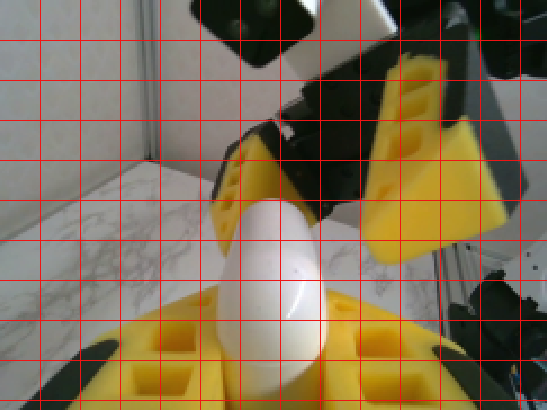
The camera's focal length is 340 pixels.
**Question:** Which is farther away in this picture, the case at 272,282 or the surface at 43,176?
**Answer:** surface at 43,176

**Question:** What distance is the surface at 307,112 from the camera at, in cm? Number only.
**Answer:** 17.5

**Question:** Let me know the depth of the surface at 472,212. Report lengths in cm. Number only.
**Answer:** 8.7

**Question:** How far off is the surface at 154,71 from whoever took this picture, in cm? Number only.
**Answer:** 78.9

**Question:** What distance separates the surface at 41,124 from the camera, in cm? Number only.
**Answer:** 58.1

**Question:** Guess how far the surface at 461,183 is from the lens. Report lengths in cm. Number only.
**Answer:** 8.3

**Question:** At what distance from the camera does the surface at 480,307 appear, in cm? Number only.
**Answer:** 43.3

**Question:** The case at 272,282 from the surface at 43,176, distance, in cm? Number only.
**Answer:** 70.4

